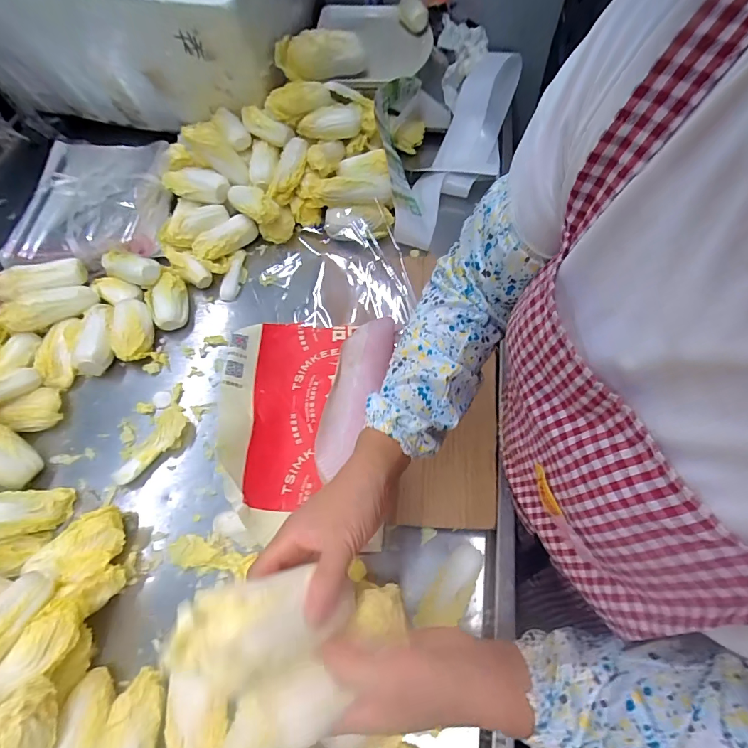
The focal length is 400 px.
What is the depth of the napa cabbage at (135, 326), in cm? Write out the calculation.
Endpoints: (132, 299), (132, 361)
Actual span: about 9.5 cm
Span in the image = 361 - 299 = 62 px
Depth = focal length * actual span / span in the image = 400 * 9.5 / 62 = 61.3 cm
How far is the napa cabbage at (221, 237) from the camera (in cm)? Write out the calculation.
Endpoints: (194, 255), (254, 222)
Actual span: about 11.8 cm
Span in the image = sqrt((254 - 194)^2 + (255 - 222)^2) = 68 px
Depth = focal length * actual span / span in the image = 400 * 11.8 / 68 = 69.4 cm
